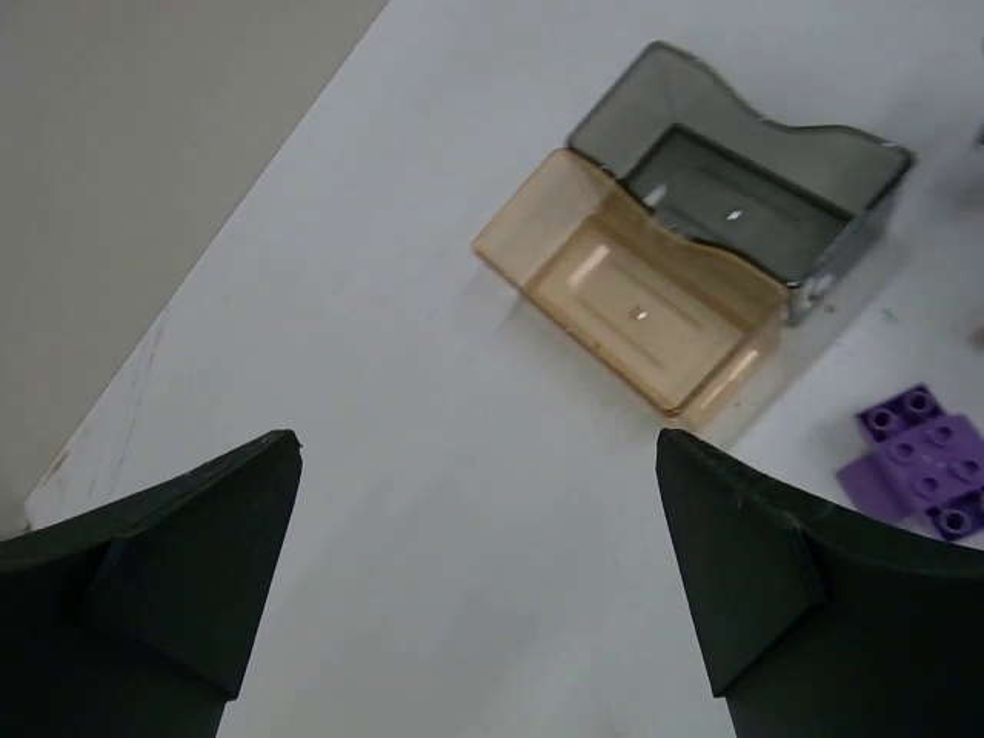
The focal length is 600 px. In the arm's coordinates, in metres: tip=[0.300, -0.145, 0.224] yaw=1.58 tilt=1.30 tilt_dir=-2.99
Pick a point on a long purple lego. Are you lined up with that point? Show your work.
Long purple lego: pixel (920, 469)
Spot straight below the gripper: (658, 535)
Offset right in the image ≈ 0.119 m
Offset up in the image ≈ 0.016 m
Image right, in the arm's axes = (cos(yaw), sin(yaw)) = (cos(1.58), sin(1.58)) = (-0.009, 1.000)
Image up, in the arm's axes = (-sin(yaw), cos(yaw)) = (-1.000, -0.009)
Move = offset right · image right + offset up · image up = 0.119 · (-0.009, 1.000) + 0.016 · (-1.000, -0.009) = (-0.017, 0.119) m
New position = tip + move = (0.300, -0.145) + (-0.017, 0.119) = (0.283, -0.026) m
Distance to move = √((-0.017)² + 0.119²) = 0.120 m
Lined up (within 0.02 m)? 0.120 ≥ 0.02, so no
